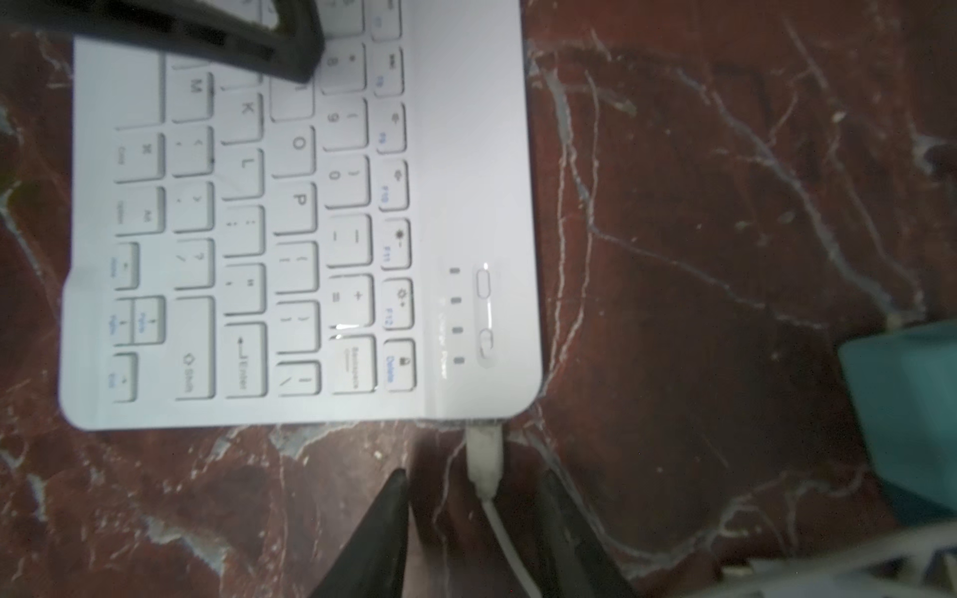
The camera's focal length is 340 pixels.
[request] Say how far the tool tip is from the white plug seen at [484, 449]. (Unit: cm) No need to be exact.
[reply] 1 centimetre
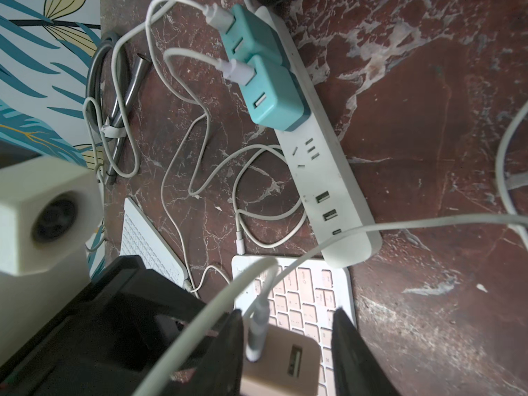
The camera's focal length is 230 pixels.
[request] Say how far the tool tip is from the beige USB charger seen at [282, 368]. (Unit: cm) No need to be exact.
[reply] 3 centimetres
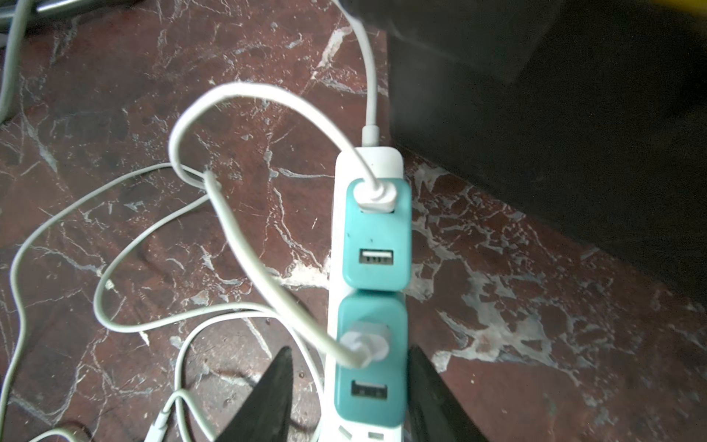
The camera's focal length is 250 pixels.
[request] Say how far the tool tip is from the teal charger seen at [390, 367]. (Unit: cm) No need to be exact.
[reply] 2 centimetres
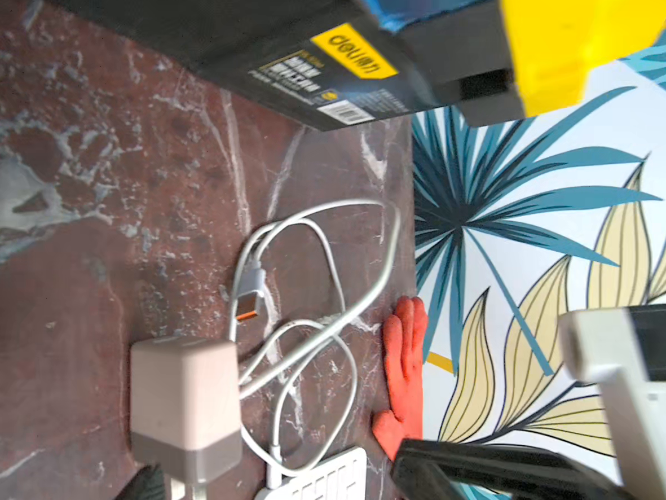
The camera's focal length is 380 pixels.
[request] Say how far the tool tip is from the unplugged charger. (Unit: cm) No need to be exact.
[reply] 5 centimetres
